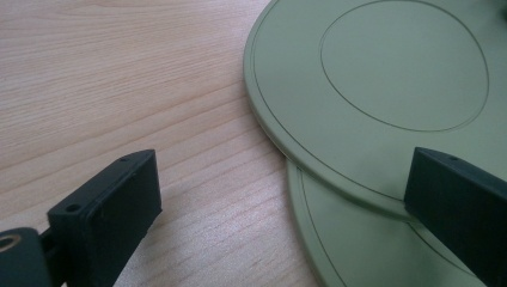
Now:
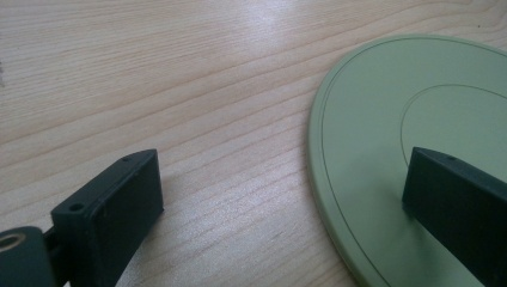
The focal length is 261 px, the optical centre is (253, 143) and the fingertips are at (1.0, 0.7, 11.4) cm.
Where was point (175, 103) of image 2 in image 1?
[156, 129]
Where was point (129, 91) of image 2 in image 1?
[112, 118]
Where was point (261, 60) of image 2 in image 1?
[243, 83]
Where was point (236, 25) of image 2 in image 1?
[219, 49]
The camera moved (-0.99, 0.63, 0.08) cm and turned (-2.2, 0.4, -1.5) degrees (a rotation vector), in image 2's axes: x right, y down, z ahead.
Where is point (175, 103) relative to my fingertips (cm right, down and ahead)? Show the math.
In image 1: (156, 129)
Lens distortion: small
Without the rotation = (156, 129) rotated by (2.2, -0.4, 1.5) degrees = (154, 116)
Parallax in x = 154 - 175 = -21 px
Pixels from centre = 154 - 253 = -99 px
Depth = (focal length · move right - pixels from centre · move ahead) / parallax = (261 · (-0.99) - (-99) · 0.08) / (-21) = (-258.39 - (-7.92)) / (-21) = -250.47 / (-21) = 11.9 cm
Right of the camera = (x - centre x) · depth / focal length = (175 - 253) · 11.9 / 261 = -3.6 cm
Down from the camera = (y - centre y) · depth / focal length = (103 - 143) · 11.9 / 261 = -1.8 cm
From the fingertips = (right, down, depth) - fingertips = (-3.6, -1.8, 11.9) - (1.0, 0.7, 11.4) = (-4.6, -2.5, 0.5) cm
If I closed now, would that point be between the fingertips? no
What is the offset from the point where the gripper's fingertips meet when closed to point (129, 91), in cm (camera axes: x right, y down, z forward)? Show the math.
In image 1: (112, 118)
Lens distortion: small
Without the rotation = (112, 118) rotated by (2.2, -0.4, 1.5) degrees = (110, 104)
Parallax in x = 110 - 129 = -19 px
Pixels from centre = 110 - 253 = -143 px
Depth = (focal length · move right - pixels from centre · move ahead) / parallax = (261 · (-0.99) - (-143) · 0.08) / (-19) = (-258.39 - (-11.44)) / (-19) = -246.95 / (-19) = 13.0 cm
Right of the camera = (x - centre x) · depth / focal length = (129 - 253) · 13.0 / 261 = -6.2 cm
Down from the camera = (y - centre y) · depth / focal length = (91 - 143) · 13.0 / 261 = -2.6 cm
From the fingertips = (right, down, depth) - fingertips = (-6.2, -2.6, 13.0) - (1.0, 0.7, 11.4) = (-7.2, -3.3, 1.6) cm
If I closed now, would that point be between the fingertips? no
